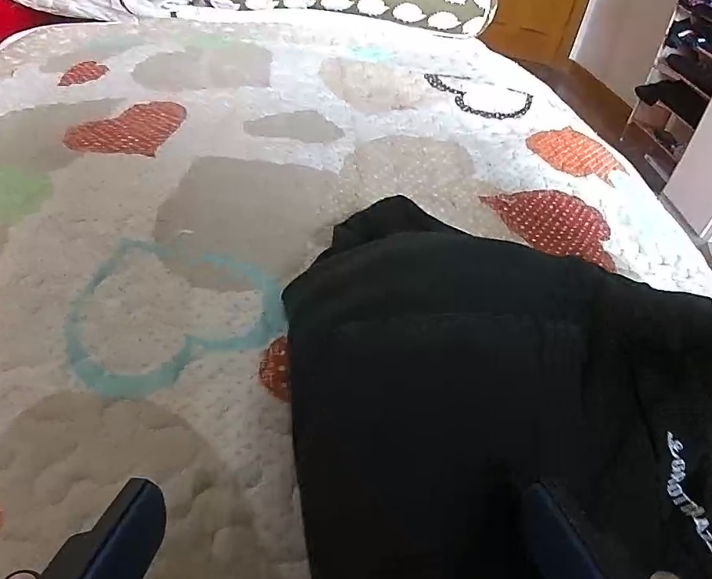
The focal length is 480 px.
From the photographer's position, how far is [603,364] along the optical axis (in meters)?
0.159

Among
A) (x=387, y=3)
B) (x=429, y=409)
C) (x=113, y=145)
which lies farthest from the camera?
(x=387, y=3)

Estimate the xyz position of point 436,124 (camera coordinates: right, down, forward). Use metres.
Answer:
(0.063, -0.131, 0.365)

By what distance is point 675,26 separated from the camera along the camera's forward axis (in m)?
1.554

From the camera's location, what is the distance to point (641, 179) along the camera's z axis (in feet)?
1.270

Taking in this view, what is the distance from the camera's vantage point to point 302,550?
0.136m

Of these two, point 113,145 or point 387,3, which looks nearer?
point 113,145

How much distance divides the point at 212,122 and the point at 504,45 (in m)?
2.846

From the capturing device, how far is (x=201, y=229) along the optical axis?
0.237 m

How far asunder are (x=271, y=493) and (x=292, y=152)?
0.222 metres

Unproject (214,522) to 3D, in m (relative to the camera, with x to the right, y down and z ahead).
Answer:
(-0.046, 0.074, 0.137)

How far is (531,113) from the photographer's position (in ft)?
1.381

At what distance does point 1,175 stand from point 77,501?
24.4 cm

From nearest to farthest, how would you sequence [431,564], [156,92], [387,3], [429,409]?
[431,564] < [429,409] < [156,92] < [387,3]

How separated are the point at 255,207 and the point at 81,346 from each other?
12.0 centimetres

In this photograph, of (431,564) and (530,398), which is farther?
(530,398)

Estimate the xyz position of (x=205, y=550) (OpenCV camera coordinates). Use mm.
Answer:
(-47, 81, 130)

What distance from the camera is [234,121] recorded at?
32.9cm

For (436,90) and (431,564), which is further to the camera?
(436,90)

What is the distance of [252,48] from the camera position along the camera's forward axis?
1.394 feet

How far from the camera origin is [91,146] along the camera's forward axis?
0.941 ft

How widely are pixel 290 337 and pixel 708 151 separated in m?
1.705

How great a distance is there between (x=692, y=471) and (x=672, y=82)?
87.92 inches
